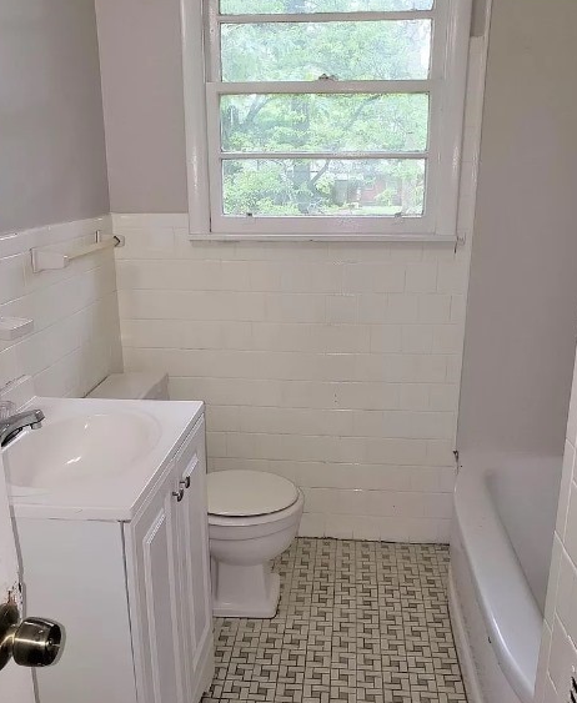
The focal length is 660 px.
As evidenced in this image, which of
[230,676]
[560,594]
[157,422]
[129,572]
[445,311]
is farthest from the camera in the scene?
[445,311]

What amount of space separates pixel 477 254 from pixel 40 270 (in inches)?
60.9

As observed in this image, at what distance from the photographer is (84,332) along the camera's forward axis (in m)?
2.35

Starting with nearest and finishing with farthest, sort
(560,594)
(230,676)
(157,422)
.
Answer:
(560,594) → (157,422) → (230,676)

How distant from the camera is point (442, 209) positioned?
246 centimetres

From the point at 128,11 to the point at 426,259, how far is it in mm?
1433

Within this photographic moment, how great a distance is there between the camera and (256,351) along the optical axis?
2.69 m

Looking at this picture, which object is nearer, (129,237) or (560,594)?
(560,594)

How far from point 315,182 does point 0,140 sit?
3.83 ft

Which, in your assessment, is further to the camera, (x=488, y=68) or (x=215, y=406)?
(x=215, y=406)

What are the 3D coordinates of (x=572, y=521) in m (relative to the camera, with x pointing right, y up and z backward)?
(0.42, -0.25, -0.97)

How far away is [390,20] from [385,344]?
1.20m

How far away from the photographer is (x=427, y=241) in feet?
8.13

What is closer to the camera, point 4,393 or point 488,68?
point 4,393

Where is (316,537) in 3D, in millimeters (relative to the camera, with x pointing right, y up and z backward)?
(123, -816, -2894)

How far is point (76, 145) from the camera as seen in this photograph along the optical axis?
7.43 ft

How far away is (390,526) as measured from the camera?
9.35 feet

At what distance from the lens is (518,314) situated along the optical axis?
8.24ft

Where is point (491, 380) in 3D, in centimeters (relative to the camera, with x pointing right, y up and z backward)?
(80, -11, -260)

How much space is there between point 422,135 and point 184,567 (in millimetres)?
1746

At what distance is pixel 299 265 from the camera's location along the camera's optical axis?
258cm

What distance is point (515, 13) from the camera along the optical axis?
87.6 inches

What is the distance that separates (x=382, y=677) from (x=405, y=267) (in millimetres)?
1435
